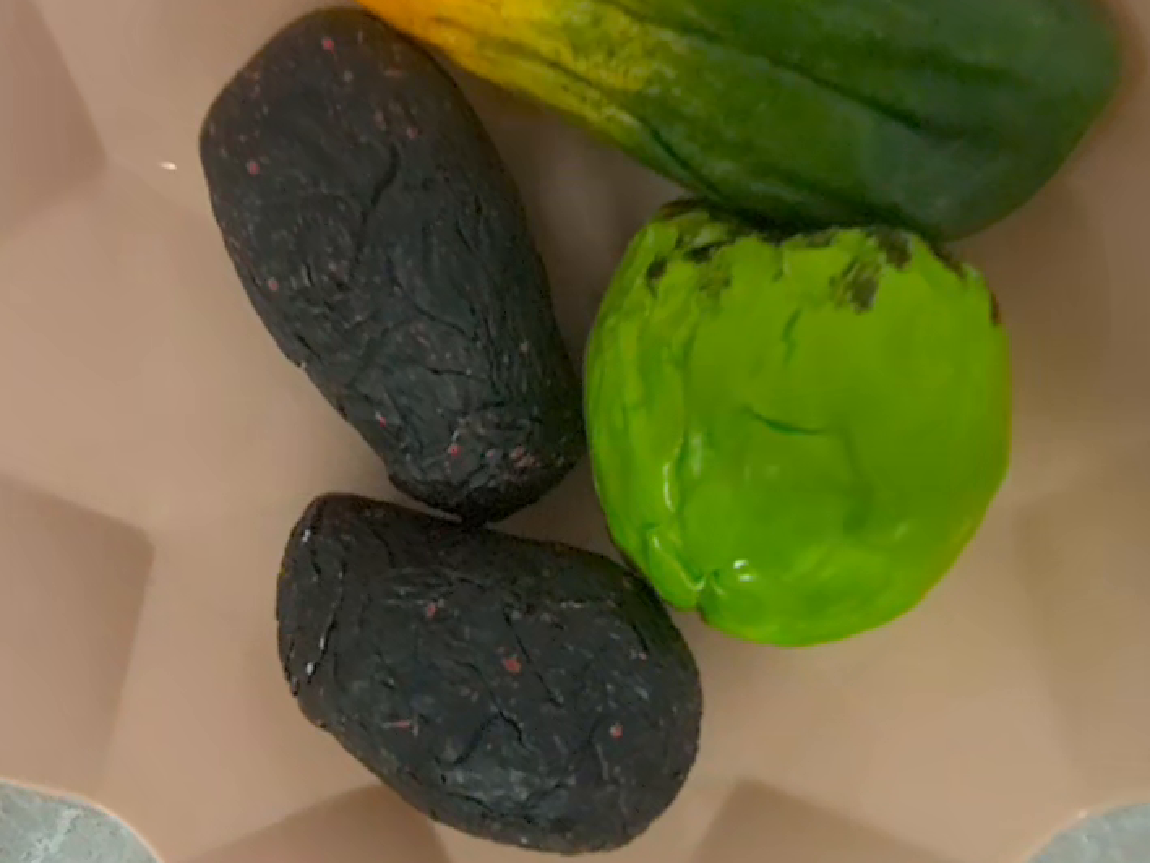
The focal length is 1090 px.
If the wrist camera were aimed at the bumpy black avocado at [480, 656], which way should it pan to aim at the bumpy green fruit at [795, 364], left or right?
right
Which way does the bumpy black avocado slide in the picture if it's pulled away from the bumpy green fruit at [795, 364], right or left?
left
